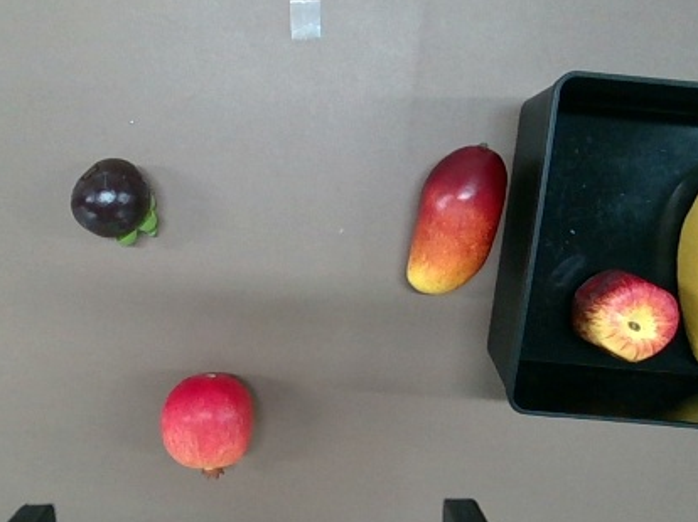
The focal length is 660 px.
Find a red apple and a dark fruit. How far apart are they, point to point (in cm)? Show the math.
Red apple: at (624, 314), depth ≈ 49.6 cm
Dark fruit: at (112, 194), depth ≈ 49.5 cm
Difference in the image plane ≈ 40.0 cm
Depth difference = 49.6 - 49.5 = 0.1 cm
Straight-line distance = √(difference in the image plane² + depth difference²) = √(40.0² + 0.1²) = 40.0 cm
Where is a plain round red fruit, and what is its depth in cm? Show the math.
Position in the image: (209, 406)
Opposite edges: (206, 372), (206, 475)
Span in pixels = 475 - 372 = 103 px
True span ≈ 8.4 cm
Depth = focal length × true span / span in pixels = 660 × 8.4 / 103 = 53.8 cm
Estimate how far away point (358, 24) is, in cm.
51.5
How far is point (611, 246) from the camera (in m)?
0.55
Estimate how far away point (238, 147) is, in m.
0.54
